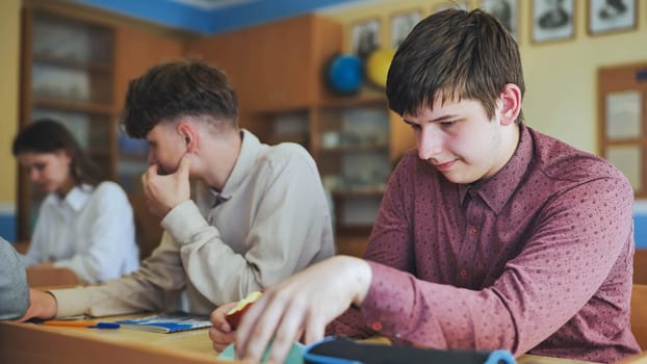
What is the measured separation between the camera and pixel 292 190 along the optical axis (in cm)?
152

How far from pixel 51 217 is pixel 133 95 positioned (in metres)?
1.50

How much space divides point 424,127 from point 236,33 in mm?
5282

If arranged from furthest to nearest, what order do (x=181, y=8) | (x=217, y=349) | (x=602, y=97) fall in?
(x=181, y=8)
(x=602, y=97)
(x=217, y=349)

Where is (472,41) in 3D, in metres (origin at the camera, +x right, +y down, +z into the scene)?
(0.24, -0.23, 1.10)

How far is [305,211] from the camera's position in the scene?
5.02ft

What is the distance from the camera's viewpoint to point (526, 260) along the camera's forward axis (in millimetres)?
908

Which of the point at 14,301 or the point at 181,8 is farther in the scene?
the point at 181,8

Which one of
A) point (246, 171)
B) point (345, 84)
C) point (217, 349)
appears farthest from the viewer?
point (345, 84)

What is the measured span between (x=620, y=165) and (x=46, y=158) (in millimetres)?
3321

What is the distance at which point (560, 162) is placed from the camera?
1124 millimetres

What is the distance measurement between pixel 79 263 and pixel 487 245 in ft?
6.03

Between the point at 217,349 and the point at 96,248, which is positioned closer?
the point at 217,349

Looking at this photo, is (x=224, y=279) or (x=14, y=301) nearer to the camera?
(x=14, y=301)

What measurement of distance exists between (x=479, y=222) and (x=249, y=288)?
19.5 inches

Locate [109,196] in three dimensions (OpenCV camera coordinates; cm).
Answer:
(-86, 6, 275)

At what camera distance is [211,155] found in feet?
5.47

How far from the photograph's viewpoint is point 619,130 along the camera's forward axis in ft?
14.0

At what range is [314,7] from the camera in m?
5.84

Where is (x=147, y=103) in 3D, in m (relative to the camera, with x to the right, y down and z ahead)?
(-0.43, -0.19, 1.65)

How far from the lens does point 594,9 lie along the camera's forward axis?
4.42 meters

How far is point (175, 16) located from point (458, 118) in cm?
568

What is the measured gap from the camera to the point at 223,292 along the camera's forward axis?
1396 mm
